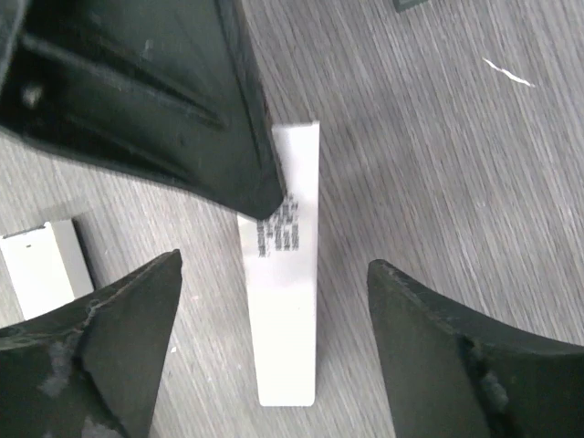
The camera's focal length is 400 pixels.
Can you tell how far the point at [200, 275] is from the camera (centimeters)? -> 20.6 cm
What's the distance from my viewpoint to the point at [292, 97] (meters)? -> 0.192 m
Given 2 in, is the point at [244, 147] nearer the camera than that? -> No
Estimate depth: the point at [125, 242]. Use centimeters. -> 20.8 cm
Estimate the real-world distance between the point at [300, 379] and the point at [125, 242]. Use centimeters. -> 11.4 cm
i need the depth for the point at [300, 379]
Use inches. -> 7.1 in
